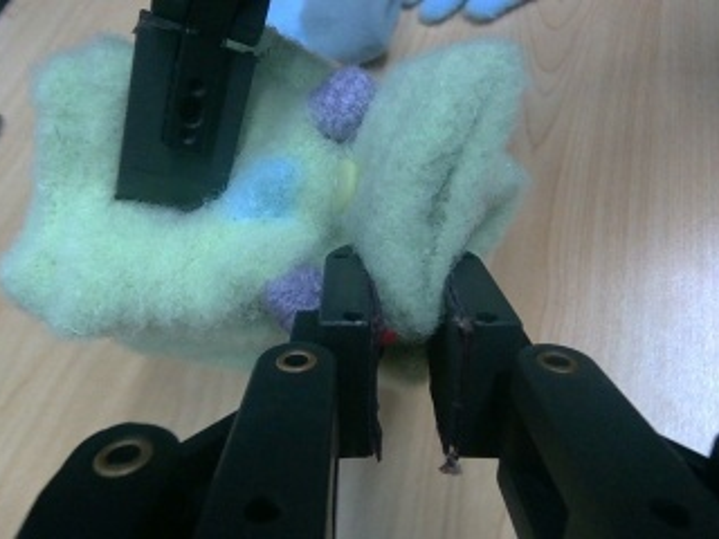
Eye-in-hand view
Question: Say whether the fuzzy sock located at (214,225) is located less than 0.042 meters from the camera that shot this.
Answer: Nope

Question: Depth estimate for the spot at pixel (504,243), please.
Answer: 20.1 centimeters or so.

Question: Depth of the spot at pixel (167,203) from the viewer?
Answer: The spot at pixel (167,203) sits about 9.5 centimeters away.

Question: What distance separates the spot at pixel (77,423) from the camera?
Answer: I'd say 21.8 centimeters.

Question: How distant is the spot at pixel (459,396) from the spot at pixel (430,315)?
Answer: About 1.7 centimeters, straight-line.

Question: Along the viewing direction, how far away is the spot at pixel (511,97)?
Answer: About 8.5 centimeters.

